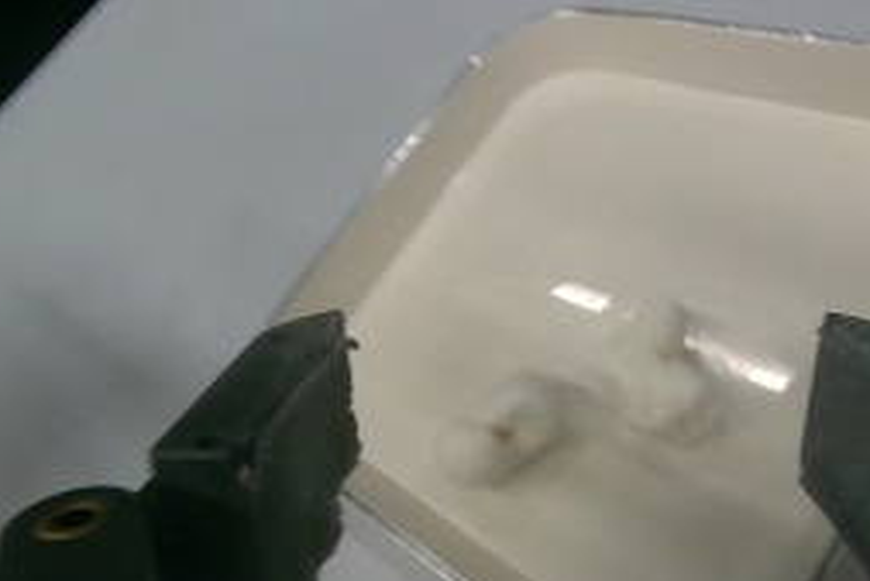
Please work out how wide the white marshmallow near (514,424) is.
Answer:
approximately 16 mm
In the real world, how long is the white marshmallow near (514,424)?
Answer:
approximately 31 mm
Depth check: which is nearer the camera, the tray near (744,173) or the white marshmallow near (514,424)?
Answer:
the white marshmallow
